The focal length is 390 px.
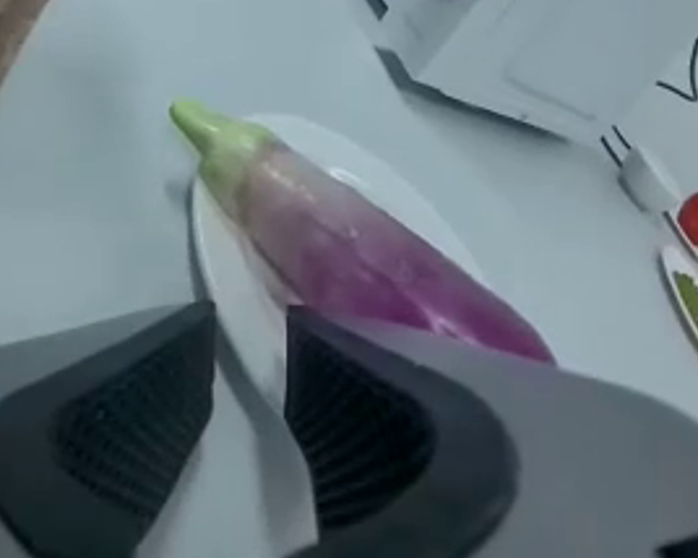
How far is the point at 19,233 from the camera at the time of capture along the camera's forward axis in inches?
4.12

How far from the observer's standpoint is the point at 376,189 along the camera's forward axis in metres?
0.197

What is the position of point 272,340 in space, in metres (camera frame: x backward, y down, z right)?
(-0.134, 0.021, -0.024)

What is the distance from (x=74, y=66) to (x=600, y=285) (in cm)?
39.5

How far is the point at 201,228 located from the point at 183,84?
9.5 cm

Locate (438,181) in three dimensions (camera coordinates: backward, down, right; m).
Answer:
(-0.258, -0.061, 0.060)

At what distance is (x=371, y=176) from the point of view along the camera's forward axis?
0.652 feet

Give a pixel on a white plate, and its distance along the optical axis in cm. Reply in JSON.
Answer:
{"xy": [222, 243], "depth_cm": 13.4}

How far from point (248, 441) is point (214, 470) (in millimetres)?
14

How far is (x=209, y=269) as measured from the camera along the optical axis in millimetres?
131

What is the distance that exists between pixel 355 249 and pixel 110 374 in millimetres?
79

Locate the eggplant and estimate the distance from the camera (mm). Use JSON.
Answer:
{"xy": [384, 243], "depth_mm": 131}

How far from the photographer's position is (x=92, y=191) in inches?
4.93

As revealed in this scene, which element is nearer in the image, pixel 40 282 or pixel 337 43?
pixel 40 282

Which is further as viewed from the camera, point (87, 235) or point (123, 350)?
point (87, 235)

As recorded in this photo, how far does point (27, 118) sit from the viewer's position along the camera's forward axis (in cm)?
11.5

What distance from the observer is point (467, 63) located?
0.259 metres

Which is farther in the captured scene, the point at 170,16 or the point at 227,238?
the point at 170,16

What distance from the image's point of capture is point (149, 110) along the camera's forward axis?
0.502 ft
